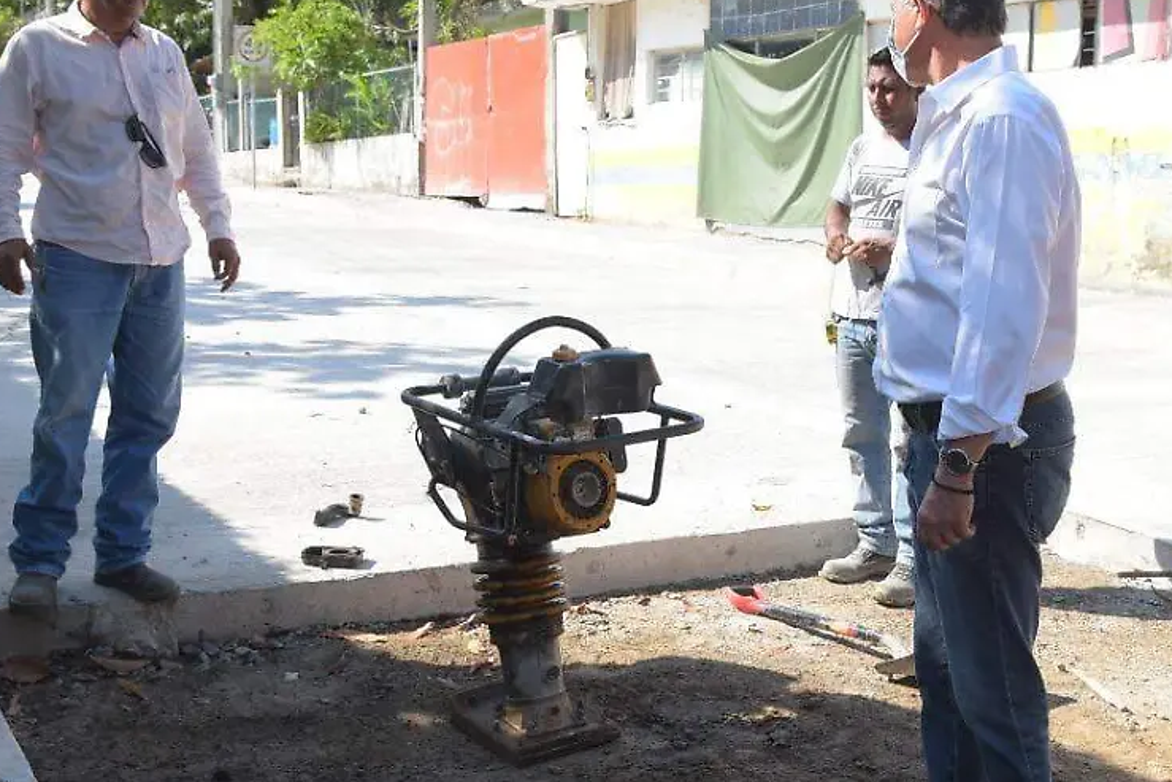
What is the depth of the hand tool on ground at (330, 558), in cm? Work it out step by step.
Edge pixels: (300, 558), (369, 560)
True size ≈ 21.4 cm
Size in pixels = sqrt((369 - 300)^2 + (560 - 558)^2) = 69 px
Focal length ≈ 1640 px
Distance from the camera = focal length * true size / size in pixels = 1640 * 21.4 / 69 = 508.6 cm
